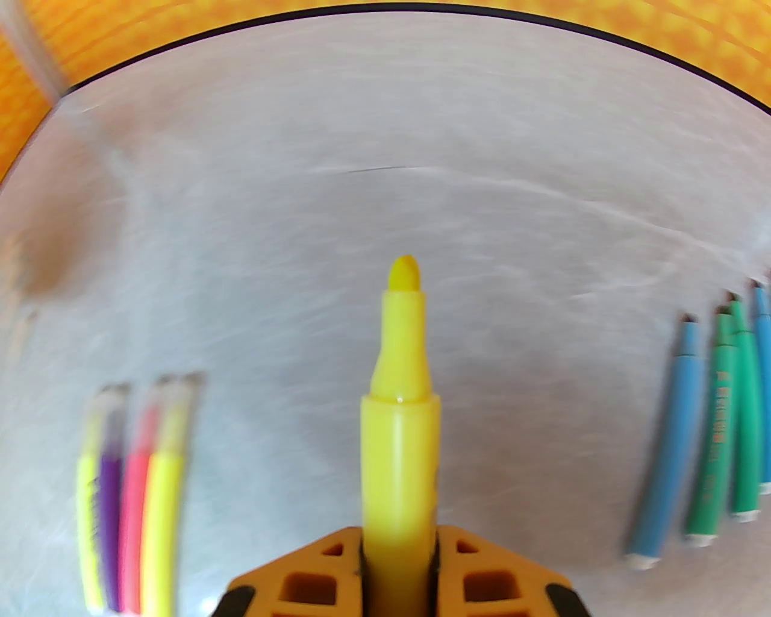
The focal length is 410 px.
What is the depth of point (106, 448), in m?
0.168
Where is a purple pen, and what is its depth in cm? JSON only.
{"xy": [111, 466], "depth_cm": 16.3}
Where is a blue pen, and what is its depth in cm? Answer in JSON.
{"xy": [654, 521], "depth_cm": 12.5}
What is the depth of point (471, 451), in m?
0.158
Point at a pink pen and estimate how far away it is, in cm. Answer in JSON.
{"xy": [132, 508], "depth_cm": 15.0}
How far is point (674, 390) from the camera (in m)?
0.147
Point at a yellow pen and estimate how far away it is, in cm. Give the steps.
Location: (400, 408)
Edges: (361, 436), (439, 436)
Size in pixels = 439 - 361 = 78 px
Real size ≈ 1.4 cm
Distance from the camera = focal length × real size / size in pixels = 410 × 1.4 / 78 = 7.4 cm
